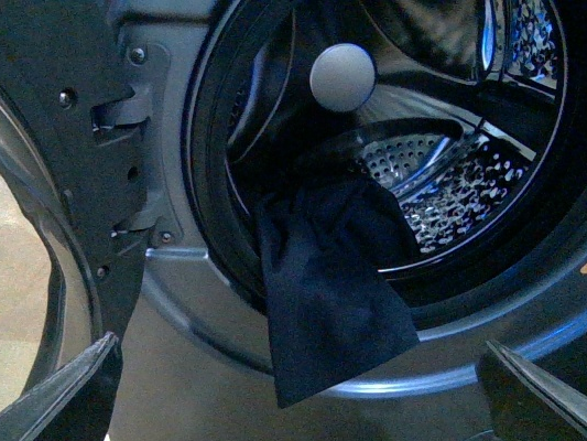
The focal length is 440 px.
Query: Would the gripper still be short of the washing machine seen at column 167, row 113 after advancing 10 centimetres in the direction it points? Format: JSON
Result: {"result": true}
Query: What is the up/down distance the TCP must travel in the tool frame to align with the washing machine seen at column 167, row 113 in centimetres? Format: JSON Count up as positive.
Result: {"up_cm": 0.6}
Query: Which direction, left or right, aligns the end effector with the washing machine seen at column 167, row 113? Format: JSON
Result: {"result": "left"}
